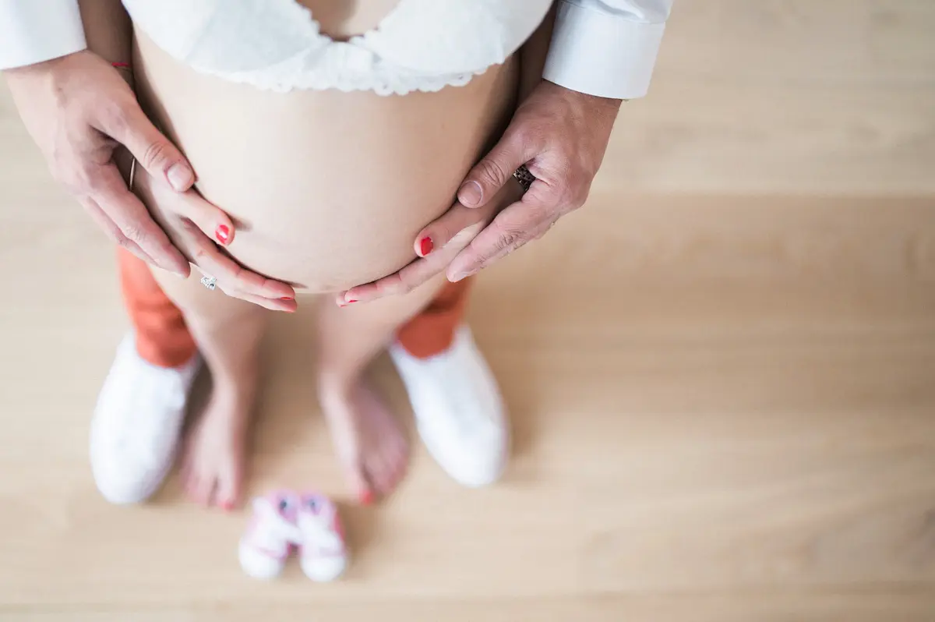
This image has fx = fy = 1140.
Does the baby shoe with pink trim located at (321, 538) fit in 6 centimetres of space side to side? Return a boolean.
True
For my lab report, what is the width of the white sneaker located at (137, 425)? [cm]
Approx. 9.0 centimetres
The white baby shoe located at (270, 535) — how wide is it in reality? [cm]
Approx. 5.2 centimetres
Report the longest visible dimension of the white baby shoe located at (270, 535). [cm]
Approx. 9.5 centimetres
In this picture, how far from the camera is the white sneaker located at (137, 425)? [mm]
Approx. 1203 millimetres
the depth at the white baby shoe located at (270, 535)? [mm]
Approx. 1185 millimetres
